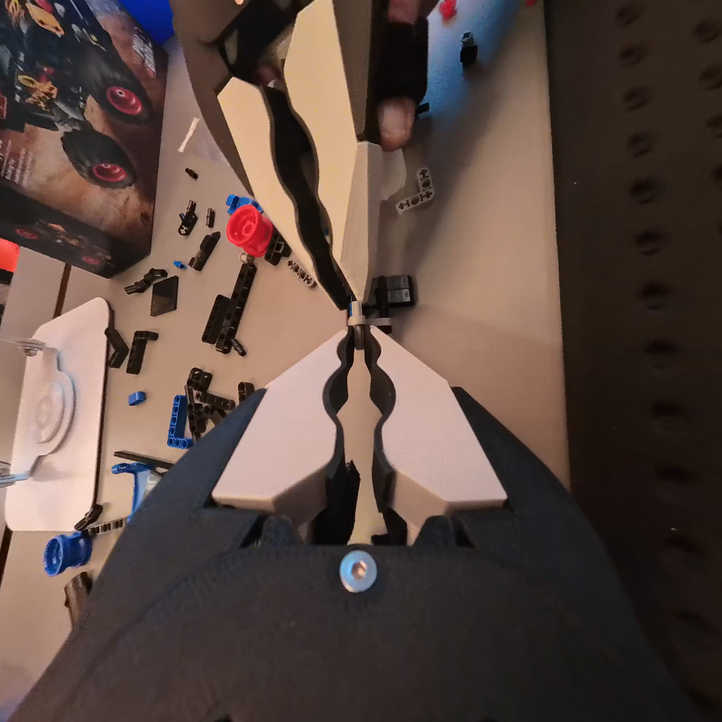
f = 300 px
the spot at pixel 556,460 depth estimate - 13.3 cm
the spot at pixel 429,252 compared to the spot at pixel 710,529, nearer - The spot at pixel 710,529
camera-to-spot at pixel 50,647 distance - 25.9 cm
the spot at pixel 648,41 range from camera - 12.8 cm
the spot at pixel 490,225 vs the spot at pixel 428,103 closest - The spot at pixel 490,225
